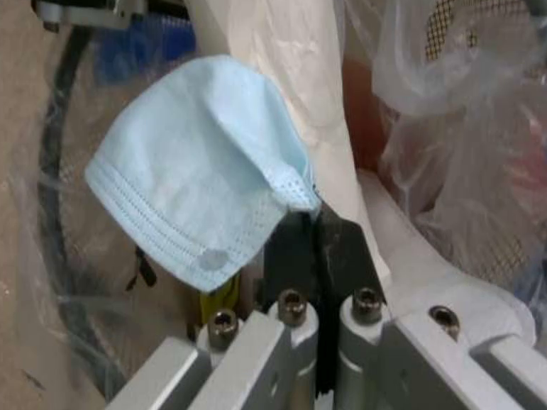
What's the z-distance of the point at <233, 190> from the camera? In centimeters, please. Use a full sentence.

From where the picture was taken, the point at <233, 190> is about 12.0 cm away.

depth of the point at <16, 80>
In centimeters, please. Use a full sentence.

The point at <16, 80> lies at roughly 76.9 cm from the camera.

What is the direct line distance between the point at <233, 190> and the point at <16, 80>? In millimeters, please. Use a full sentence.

The direct distance between the point at <233, 190> and the point at <16, 80> works out to 879 mm.

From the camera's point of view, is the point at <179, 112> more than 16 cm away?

no

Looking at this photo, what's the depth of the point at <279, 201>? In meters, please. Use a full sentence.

From the viewpoint of this photo, the point at <279, 201> is 0.119 m away.

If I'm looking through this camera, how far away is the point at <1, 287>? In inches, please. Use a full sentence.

The distance from the camera to the point at <1, 287> is 20.8 in.

